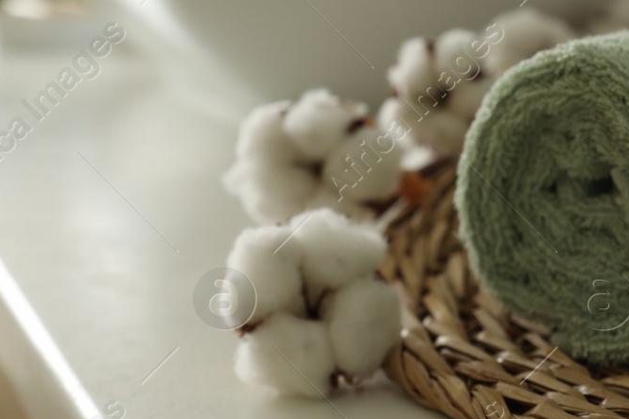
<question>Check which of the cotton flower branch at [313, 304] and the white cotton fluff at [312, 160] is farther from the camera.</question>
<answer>white cotton fluff</answer>
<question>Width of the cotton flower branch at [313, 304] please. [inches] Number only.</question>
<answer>2.2</answer>
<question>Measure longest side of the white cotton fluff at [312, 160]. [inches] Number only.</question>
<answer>3.1</answer>
